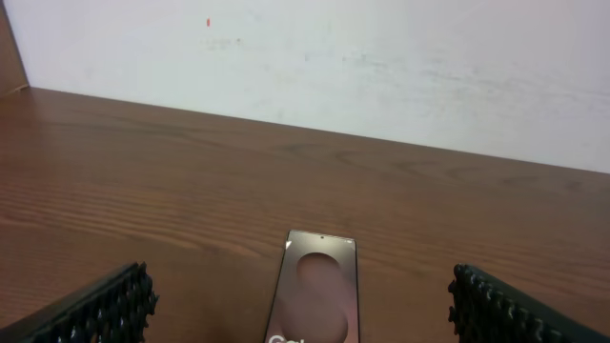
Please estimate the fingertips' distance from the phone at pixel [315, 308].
7.8 inches
